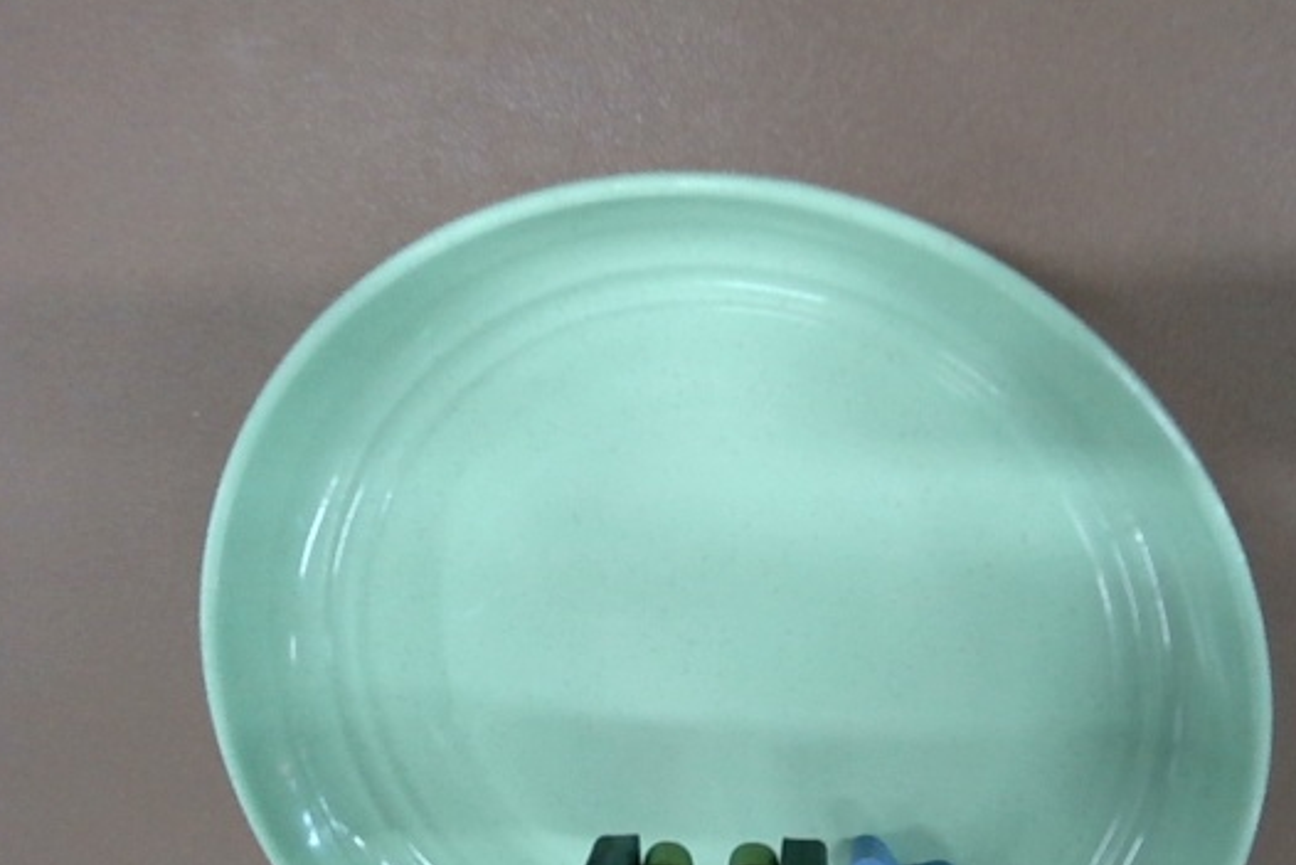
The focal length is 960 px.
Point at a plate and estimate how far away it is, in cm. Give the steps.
Location: (713, 508)
Edge pixels: (206, 564), (1257, 616)
Apparent span = √((1257 - 206)² + (616 - 564)²) = 1052 px
Actual span ≈ 18.6 cm
Distance = focal length × actual span / apparent span = 960 × 18.6 / 1052 = 17.0 cm
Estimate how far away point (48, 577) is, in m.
0.219
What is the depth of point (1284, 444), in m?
0.171
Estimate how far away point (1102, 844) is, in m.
0.190
